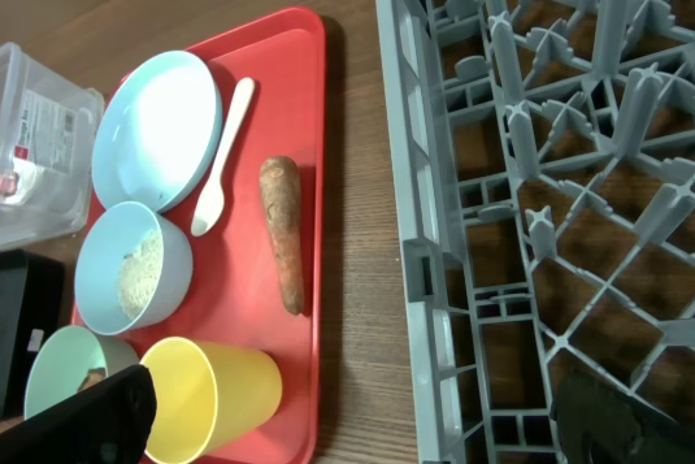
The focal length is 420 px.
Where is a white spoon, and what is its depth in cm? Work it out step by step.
Location: (212, 200)
Edges: (201, 234), (252, 79)
Apparent size = sqrt((252 - 201)^2 + (234 - 79)^2) = 163 px
Real size: about 15.3 cm
Depth = focal length * real size / apparent size = 420 * 15.3 / 163 = 39.4 cm
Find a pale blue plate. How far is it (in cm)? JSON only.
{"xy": [155, 147], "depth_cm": 45.2}
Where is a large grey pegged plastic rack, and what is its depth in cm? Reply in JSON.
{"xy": [443, 21], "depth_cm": 31.1}
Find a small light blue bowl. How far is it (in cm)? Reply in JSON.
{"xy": [129, 221], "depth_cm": 39.0}
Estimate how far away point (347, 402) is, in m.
0.299
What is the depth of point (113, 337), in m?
0.398
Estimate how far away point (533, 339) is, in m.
0.252
